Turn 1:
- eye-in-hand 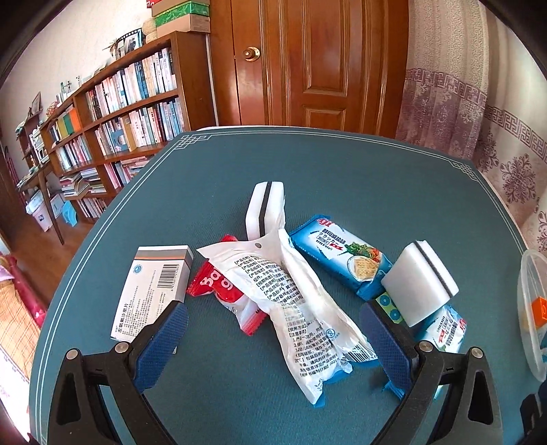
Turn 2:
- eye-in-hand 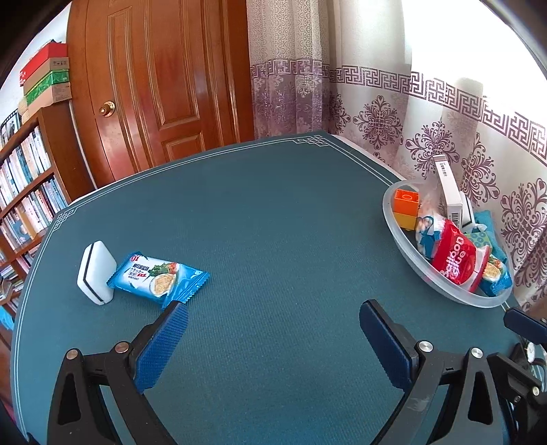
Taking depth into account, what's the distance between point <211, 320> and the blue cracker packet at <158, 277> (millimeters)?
67

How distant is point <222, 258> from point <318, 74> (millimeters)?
510

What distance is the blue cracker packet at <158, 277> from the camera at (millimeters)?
180

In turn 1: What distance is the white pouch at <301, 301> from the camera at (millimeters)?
121

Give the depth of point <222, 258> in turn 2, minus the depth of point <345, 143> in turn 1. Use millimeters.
-135

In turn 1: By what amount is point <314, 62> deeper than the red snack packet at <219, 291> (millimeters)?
462

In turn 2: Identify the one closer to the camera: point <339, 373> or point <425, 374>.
point <425, 374>

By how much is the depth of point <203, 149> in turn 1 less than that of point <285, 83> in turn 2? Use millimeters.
69

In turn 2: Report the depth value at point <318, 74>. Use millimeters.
408

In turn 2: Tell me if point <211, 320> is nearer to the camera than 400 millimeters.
Yes

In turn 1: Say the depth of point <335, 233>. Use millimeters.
191

